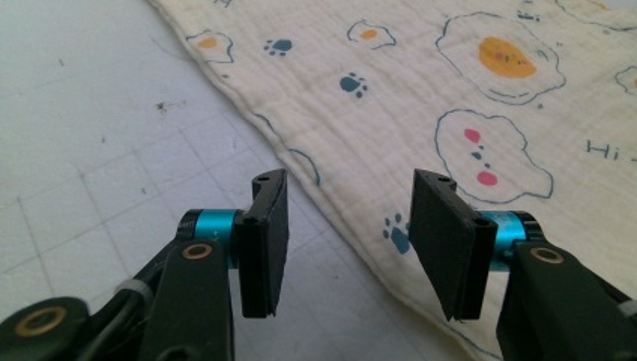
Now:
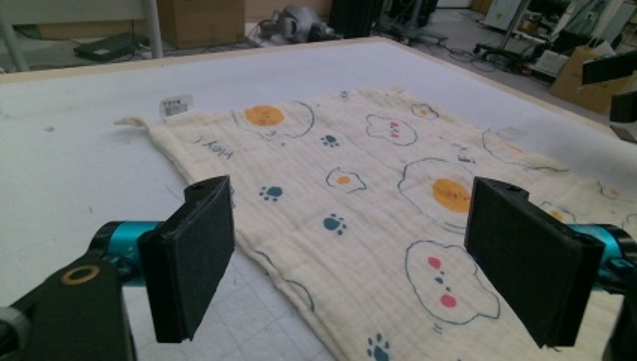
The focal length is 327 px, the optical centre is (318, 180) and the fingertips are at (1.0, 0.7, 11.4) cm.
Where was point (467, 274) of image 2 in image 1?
[514, 149]
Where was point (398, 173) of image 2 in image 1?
[438, 29]
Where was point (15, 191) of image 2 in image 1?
out of view
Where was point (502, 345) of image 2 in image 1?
[552, 226]
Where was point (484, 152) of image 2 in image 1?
[555, 8]
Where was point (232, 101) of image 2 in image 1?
out of view
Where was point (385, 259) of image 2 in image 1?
[411, 129]
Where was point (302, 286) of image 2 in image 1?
[307, 157]
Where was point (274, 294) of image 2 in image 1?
[277, 161]
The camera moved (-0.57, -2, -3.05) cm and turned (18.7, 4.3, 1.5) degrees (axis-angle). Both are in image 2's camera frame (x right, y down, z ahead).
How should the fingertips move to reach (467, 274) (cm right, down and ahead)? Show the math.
Same point in image 1: (514, 149)
Lens distortion: small
Corrected for the turn = (514, 149) rotated by (-18.7, -4.3, -1.5) degrees = (486, 252)
Shift in y = 252 - 274 = -22 px
Pixels from centre = 252 - 180 = 72 px
Depth = (focal length * move down - pixels from centre * move ahead) / shift = (327 * (-2) - 72 * (-3.05)) / (-22) = (-654 - (-219.6)) / (-22) = -434.4 / (-22) = 19.7 cm
Right of the camera = (x - centre x) * depth / focal length = (467 - 318) * 19.7 / 327 = 9.0 cm
Down from the camera = (y - centre y) * depth / focal length = (274 - 180) * 19.7 / 327 = 5.7 cm
From the fingertips = (right, down, depth) - fingertips = (9.0, 5.7, 19.7) - (1.0, 0.7, 11.4) = (8.0, 5.0, 8.3) cm
Would closing now pinch that exact spot? no
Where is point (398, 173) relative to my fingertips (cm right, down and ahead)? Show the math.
Same point in image 1: (438, 29)
Lens distortion: small
Corrected for the turn = (438, 29) rotated by (-18.7, -4.3, -1.5) degrees = (399, 145)
Shift in y = 145 - 173 = -28 px
Pixels from centre = 145 - 180 = -35 px
Depth = (focal length * move down - pixels from centre * move ahead) / shift = (327 * (-2) - (-35) * (-3.05)) / (-28) = (-654 - 106.75) / (-28) = -760.75 / (-28) = 27.2 cm
Right of the camera = (x - centre x) * depth / focal length = (398 - 318) * 27.2 / 327 = 6.7 cm
Down from the camera = (y - centre y) * depth / focal length = (173 - 180) * 27.2 / 327 = -0.6 cm
From the fingertips = (right, down, depth) - fingertips = (6.7, -0.6, 27.2) - (1.0, 0.7, 11.4) = (5.7, -1.3, 15.8) cm
Would closing now pinch that exact spot? no
